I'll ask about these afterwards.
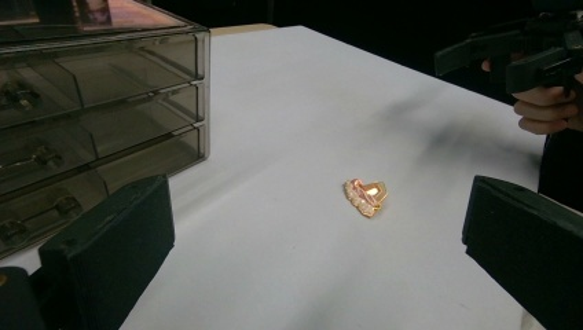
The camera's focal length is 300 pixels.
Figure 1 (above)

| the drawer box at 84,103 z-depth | 15 centimetres |
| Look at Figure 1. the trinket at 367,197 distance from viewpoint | 24 centimetres |
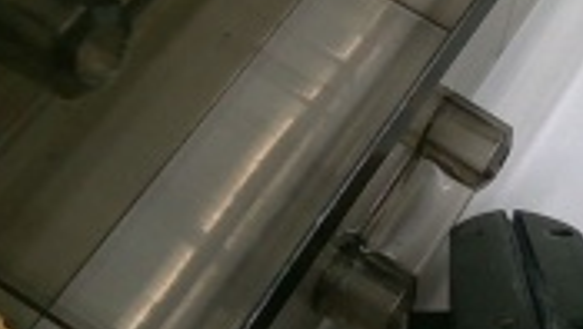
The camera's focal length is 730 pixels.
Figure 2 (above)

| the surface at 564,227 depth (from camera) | 9 centimetres |
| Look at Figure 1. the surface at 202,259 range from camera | 18 centimetres |
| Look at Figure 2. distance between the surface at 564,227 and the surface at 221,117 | 6 centimetres |
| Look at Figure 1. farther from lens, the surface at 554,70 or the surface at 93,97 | the surface at 554,70 |
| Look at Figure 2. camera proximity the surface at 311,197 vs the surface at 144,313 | the surface at 144,313 |
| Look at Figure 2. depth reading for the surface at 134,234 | 12 centimetres |
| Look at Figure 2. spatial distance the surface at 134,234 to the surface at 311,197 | 3 centimetres |
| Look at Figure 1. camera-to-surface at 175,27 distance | 18 centimetres |
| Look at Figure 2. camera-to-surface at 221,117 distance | 13 centimetres |
